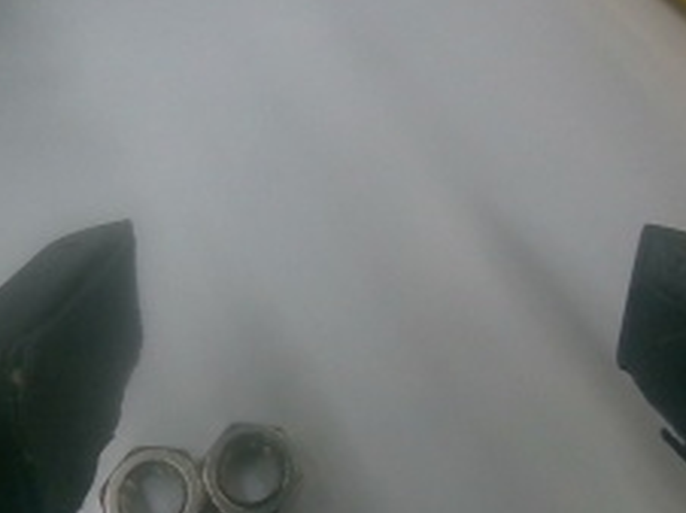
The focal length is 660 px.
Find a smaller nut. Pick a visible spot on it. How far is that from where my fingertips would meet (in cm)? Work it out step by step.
Where the fingertips would meet: at (366, 265), depth ≈ 11.2 cm
Smaller nut: at (250, 450), depth ≈ 15.5 cm
Ahead = object depth − fingertip depth = 15.5 − 11.2 = 4.3 cm
Right of the fingertips ≈ -2.4 cm
Down from the fingertips ≈ 4.6 cm
Straight-line distance = √(ahead² + right² + down²) = √(4.3² + (-2.4)² + 4.6²) = 6.7 cm
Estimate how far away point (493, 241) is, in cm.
19.2
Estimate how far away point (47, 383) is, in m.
0.069
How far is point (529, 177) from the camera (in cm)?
20.3
